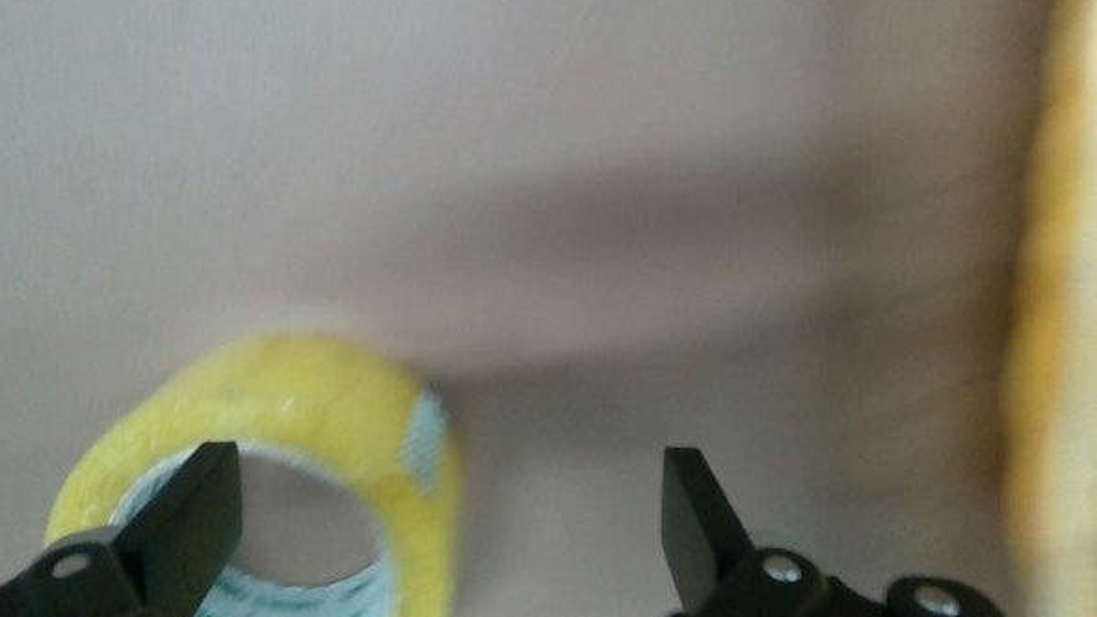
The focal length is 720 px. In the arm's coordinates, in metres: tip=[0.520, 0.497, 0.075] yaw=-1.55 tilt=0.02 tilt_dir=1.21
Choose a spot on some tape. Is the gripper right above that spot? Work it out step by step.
Tape: pixel (279, 394)
Going straight down, the gripper lands at: (477, 353)
Offset right in the picture ~ -0.052 m
Offset up in the picture ~ 0.003 m
Picture right, in the arm's axes = (cos(yaw), sin(yaw)) = (cos(-1.55), sin(-1.55)) = (0.021, -1.000)
Picture up, in the arm's axes = (-sin(yaw), cos(yaw)) = (1.000, 0.021)
Move = offset right * picture right + offset up * picture up = -0.052 * (0.021, -1.000) + 0.003 * (1.000, 0.021) = (0.002, 0.052) m
New position = tip + move = (0.520, 0.497) + (0.002, 0.052) = (0.522, 0.549) m
Length of the move = sqrt(0.002**2 + 0.052**2) = 0.052 m
Lined up (within 0.02 m)? 0.052 >= 0.02, so no
